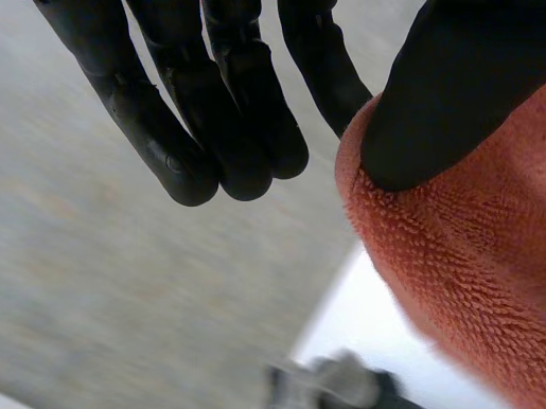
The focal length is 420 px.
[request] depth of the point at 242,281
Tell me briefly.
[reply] It's 70.5 centimetres away.
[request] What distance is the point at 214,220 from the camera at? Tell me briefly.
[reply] Estimated at 69.2 centimetres.
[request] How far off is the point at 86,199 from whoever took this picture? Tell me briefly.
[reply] The camera is 64.2 centimetres from the point at 86,199.
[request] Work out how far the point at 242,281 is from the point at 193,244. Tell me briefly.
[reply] Estimated: 10.3 centimetres.
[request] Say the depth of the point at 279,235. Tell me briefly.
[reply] The depth is 72.0 centimetres.
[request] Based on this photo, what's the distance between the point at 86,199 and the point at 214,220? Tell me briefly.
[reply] Estimated: 19.7 centimetres.
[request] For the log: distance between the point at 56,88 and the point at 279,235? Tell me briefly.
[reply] roughly 41.3 centimetres
